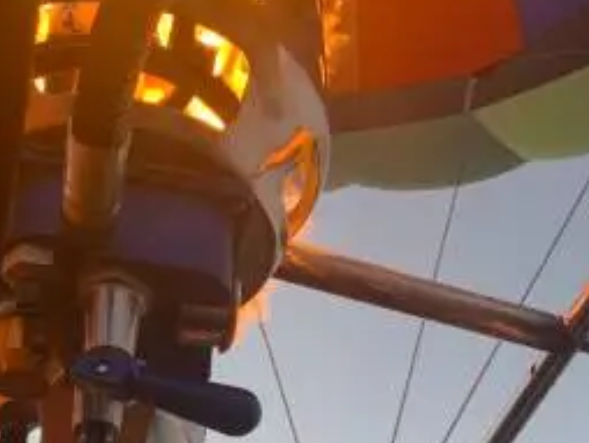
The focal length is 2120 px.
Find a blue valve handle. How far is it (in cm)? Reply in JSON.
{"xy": [170, 393], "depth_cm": 115.5}
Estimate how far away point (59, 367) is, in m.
1.23
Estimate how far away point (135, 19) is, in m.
1.03
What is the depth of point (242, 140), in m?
1.35
